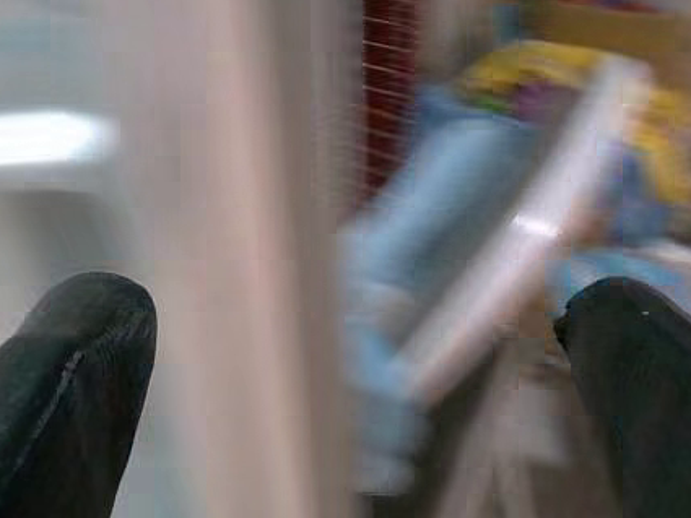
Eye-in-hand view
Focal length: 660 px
How much is the distance from pixel (x=246, y=284) to pixel (x=275, y=259) in centimetres? Close to 1.0cm.
Compute the depth of pixel (x=249, y=367) in camera coordinates. (Unit: centimetres) Looks like 18.2cm.
From this vantage point, how far off is pixel (x=246, y=284) in centimetres? 16.5cm.
is pixel (x=680, y=512) closer than 10cm to the camera yep
Compute the norm of the vector from pixel (x=178, y=114) to pixel (x=623, y=429). (Unit: centimetres) The distance is about 10.1cm.
